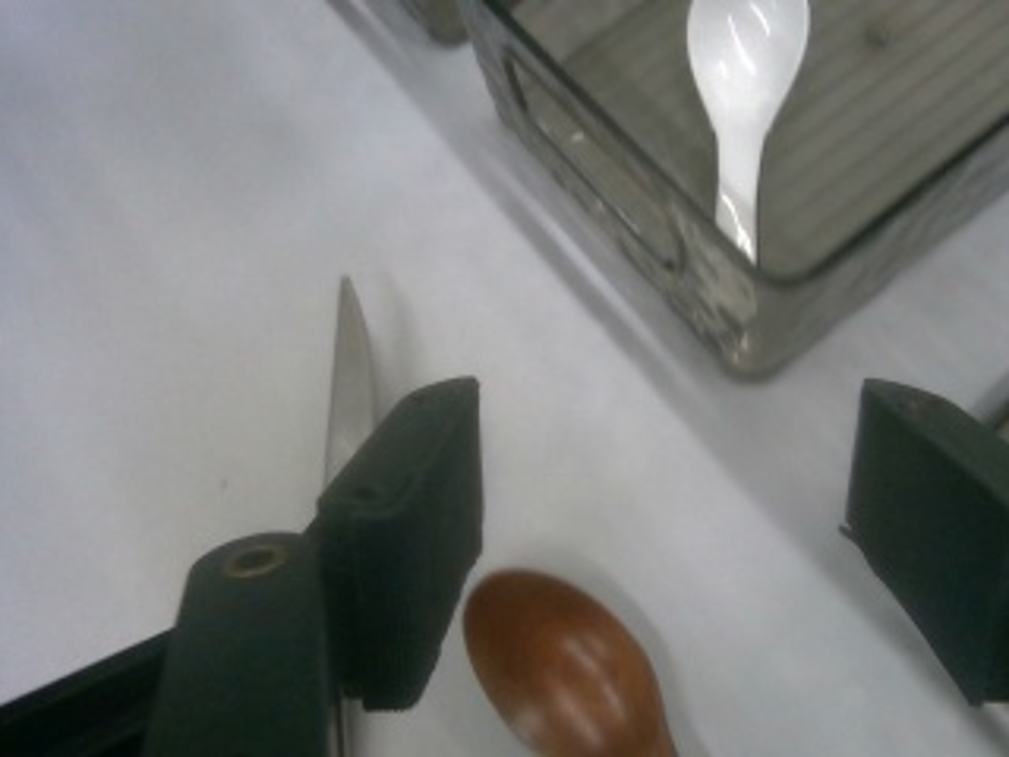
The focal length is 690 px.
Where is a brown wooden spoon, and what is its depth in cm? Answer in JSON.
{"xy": [562, 667], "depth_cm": 18.5}
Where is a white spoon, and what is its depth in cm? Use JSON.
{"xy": [745, 33], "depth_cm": 24.0}
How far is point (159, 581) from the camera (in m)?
0.223
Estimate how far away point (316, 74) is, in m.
0.282
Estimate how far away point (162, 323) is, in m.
0.253
